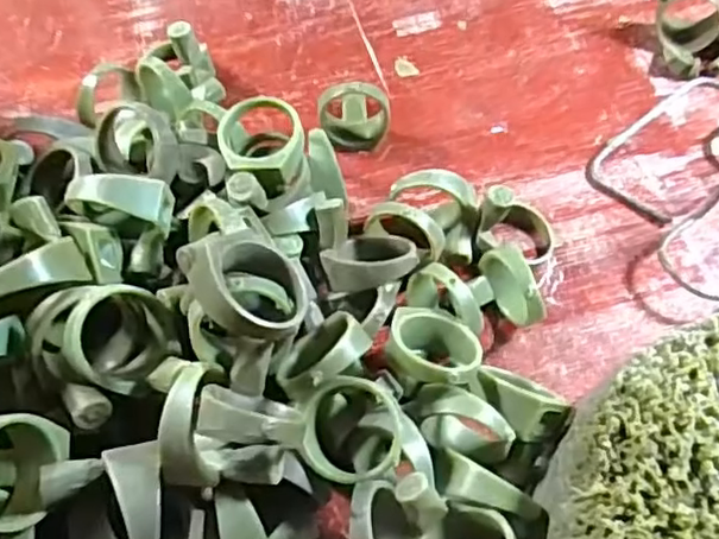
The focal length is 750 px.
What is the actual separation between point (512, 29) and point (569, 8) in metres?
0.029

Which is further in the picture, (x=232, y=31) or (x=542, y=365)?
(x=232, y=31)

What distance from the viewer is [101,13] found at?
0.298 meters

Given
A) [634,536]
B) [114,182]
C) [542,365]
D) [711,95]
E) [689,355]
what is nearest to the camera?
[634,536]

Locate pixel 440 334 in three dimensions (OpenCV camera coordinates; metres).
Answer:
(0.022, 0.017, 0.200)

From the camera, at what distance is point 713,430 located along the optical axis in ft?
0.507

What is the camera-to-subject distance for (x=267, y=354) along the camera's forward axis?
17.7 centimetres

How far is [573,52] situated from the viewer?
287 mm

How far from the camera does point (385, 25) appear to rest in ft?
0.971

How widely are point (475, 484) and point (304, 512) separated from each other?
0.042 metres

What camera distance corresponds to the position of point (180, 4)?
0.986 ft

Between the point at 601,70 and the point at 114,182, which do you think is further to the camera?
the point at 601,70

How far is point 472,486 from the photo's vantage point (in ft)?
0.565

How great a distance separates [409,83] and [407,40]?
0.080 ft

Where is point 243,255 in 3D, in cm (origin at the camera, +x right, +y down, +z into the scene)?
(-2.7, -0.3, 17.4)

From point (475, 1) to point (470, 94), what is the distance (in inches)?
2.13

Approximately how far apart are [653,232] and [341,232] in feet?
0.341

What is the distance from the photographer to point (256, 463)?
164 mm

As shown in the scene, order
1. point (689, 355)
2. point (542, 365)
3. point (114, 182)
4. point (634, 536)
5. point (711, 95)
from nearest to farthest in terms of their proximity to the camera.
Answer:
point (634, 536), point (689, 355), point (114, 182), point (542, 365), point (711, 95)

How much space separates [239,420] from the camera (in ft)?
0.503

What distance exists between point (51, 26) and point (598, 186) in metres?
0.214

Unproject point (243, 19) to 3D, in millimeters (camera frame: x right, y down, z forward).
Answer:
(-46, -98, 296)

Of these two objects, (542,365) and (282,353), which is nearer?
(282,353)
